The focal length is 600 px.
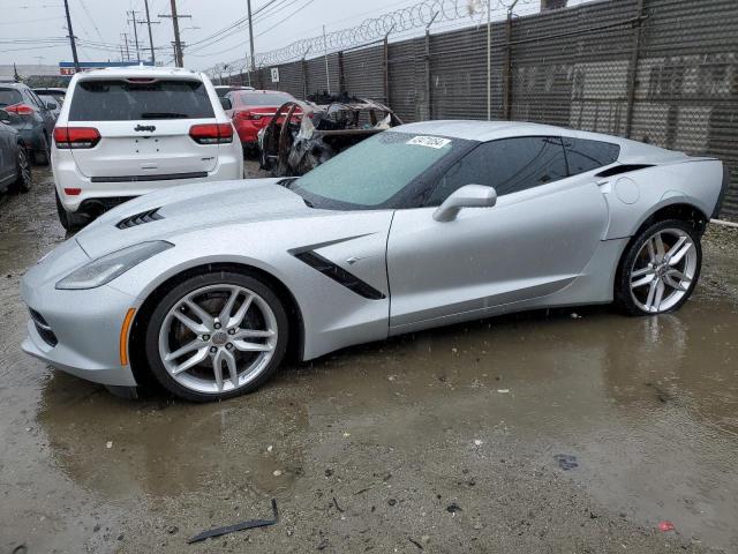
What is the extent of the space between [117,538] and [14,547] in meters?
0.35

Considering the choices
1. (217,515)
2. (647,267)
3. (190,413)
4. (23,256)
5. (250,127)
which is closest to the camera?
(217,515)

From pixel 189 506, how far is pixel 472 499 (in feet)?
3.63

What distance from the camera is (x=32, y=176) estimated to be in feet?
38.9

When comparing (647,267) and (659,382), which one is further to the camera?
(647,267)

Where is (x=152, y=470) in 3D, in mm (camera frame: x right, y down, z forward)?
(-927, 828, 2592)

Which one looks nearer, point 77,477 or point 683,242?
point 77,477

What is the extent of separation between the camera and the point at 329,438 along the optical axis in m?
2.80

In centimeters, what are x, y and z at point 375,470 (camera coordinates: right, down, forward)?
(3, 82, 256)

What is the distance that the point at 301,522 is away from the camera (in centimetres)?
226

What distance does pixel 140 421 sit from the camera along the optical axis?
2951mm

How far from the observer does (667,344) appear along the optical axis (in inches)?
149

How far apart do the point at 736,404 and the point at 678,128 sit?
5.03m

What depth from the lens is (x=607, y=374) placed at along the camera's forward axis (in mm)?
3418

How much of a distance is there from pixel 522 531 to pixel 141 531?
4.60ft

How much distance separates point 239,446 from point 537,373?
1705 millimetres

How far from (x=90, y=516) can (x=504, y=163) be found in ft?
9.23

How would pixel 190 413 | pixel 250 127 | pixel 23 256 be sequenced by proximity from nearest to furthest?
1. pixel 190 413
2. pixel 23 256
3. pixel 250 127

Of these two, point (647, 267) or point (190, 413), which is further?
point (647, 267)

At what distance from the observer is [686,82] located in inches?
274

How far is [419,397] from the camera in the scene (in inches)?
124

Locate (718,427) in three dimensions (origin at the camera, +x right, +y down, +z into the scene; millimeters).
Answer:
(1667, 717, 2879)

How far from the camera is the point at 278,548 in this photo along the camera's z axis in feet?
7.00
